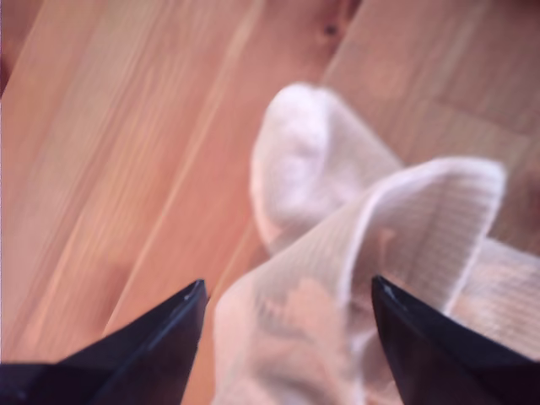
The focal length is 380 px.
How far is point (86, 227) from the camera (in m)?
0.227
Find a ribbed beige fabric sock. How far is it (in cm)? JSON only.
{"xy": [297, 341], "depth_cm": 14.3}
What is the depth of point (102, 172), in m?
0.226
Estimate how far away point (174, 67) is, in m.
0.214
